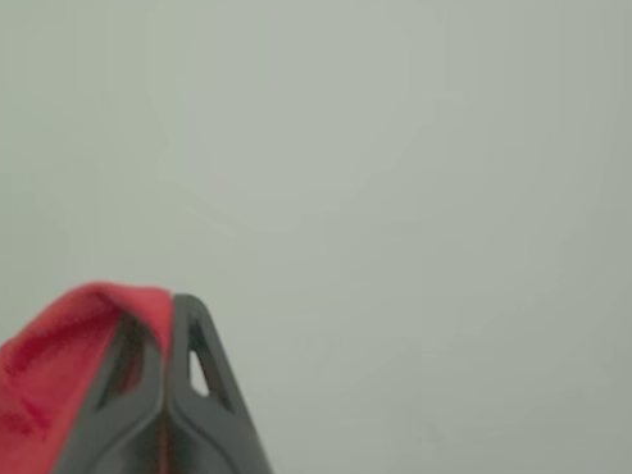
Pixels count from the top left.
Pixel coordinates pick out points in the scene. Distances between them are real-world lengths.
Question: The point at column 350, row 433 from the point at column 440, row 186, distance? No need to be exact. Say it as you would aloud.
Answer: Ten inches.

Question: Please tell me the depth of the point at column 276, row 164 as seen from the camera. No need to be exact. Say it as you would aloud.
Answer: Twenty-four inches.

Question: Give me the depth of the point at column 440, row 186. No need to be exact. Say it as you would aloud.
Answer: Twenty-four inches.

Question: Find the depth of the point at column 522, row 461. No need to be exact. Say it as you would aloud.
Answer: Twenty-five inches.

Question: Less than 10 inches between the lens and the point at column 264, row 65? Return a boolean.
Answer: False

